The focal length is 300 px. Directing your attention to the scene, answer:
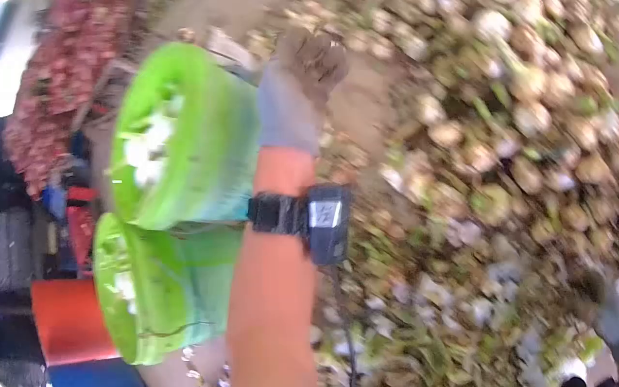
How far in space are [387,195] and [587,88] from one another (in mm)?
419

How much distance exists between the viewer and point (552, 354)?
29.2 cm

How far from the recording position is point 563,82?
0.946 feet

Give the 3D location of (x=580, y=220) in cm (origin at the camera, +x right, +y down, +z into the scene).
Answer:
(38.7, 3.7, 29.8)

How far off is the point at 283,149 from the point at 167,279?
347mm

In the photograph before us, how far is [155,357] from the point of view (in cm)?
44.1

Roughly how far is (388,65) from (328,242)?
1.557 feet

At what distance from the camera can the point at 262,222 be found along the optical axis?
263 millimetres

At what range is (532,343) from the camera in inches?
12.26

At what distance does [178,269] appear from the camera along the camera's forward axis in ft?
1.63

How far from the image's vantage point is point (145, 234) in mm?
462

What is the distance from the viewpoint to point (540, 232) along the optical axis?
1.164 feet

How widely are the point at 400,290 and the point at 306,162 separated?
1.046 feet

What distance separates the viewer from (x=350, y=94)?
63.9 centimetres

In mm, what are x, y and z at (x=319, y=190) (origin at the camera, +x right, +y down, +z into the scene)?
(9, -2, 253)

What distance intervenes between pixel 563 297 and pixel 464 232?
21.0 centimetres

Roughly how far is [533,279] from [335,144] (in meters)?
0.46

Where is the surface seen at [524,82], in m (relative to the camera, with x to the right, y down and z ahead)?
(0.287, -0.161, 0.311)
